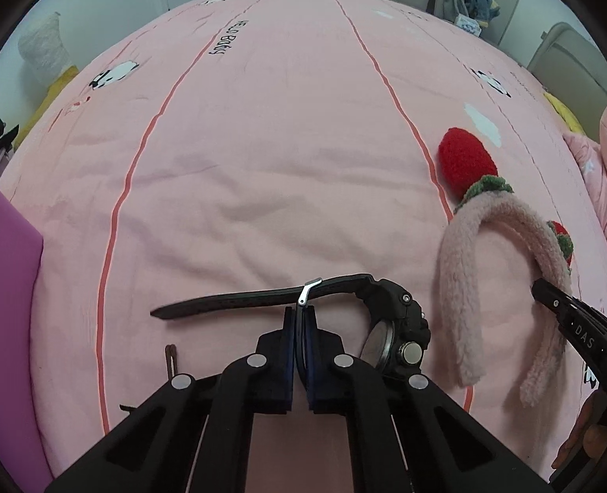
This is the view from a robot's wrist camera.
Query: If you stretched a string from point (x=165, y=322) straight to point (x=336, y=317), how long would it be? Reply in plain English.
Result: Approximately 4 inches.
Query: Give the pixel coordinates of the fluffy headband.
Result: (x=457, y=272)
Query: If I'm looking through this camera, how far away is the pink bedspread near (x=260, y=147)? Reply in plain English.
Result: Estimated at 7 inches.
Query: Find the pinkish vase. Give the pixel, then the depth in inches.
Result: I can't see the pinkish vase here.
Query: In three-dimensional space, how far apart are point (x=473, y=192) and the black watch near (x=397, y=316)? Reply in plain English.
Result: Straight line: 5 inches.
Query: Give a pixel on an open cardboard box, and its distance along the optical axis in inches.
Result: I can't tell, because I don't see any open cardboard box.
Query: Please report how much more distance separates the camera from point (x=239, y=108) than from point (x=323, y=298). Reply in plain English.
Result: Roughly 2 inches.
